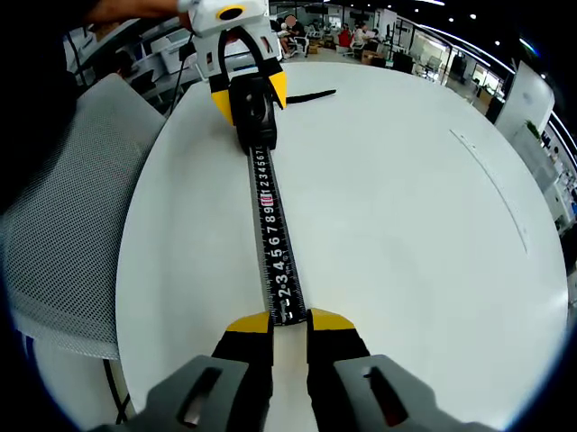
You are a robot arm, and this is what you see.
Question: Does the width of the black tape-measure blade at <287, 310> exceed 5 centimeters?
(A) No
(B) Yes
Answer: A

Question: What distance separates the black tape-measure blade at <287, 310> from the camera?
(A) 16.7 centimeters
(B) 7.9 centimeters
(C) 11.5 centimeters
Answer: C

